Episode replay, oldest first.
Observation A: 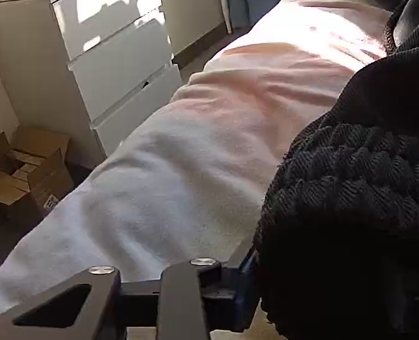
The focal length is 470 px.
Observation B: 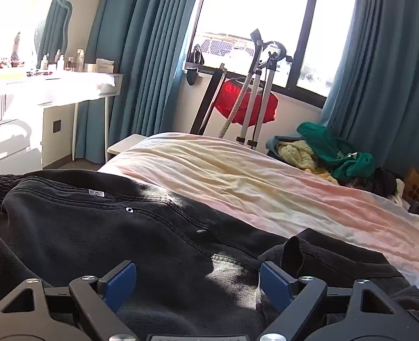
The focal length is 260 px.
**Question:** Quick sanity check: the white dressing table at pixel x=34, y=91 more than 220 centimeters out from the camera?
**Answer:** no

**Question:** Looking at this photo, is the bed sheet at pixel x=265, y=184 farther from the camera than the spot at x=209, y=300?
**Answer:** yes

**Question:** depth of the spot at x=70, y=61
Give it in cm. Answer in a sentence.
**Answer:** The estimated depth of the spot at x=70, y=61 from the camera is 144.0 centimeters.

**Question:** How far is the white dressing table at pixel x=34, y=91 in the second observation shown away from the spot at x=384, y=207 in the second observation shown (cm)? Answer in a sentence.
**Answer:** The spot at x=384, y=207 in the second observation shown lies at a distance from the white dressing table at pixel x=34, y=91 in the second observation shown of about 147.3 centimeters.

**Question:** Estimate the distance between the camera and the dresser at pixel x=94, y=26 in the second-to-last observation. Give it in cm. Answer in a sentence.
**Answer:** Along the camera's viewing axis, the dresser at pixel x=94, y=26 in the second-to-last observation is 109.8 centimeters out.

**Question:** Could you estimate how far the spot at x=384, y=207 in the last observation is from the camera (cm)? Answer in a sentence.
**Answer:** The spot at x=384, y=207 in the last observation sits 71.5 centimeters from the camera.

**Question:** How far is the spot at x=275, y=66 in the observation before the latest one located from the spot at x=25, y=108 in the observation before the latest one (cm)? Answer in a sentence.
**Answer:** Between the spot at x=275, y=66 in the observation before the latest one and the spot at x=25, y=108 in the observation before the latest one, the distance is 115.7 centimeters.

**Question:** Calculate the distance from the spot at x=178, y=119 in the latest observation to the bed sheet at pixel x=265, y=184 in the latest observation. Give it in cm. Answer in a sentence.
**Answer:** The spot at x=178, y=119 in the latest observation and the bed sheet at pixel x=265, y=184 in the latest observation are 147.5 centimeters apart.

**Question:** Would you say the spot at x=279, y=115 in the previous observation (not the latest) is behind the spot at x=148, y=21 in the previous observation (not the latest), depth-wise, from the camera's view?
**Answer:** no

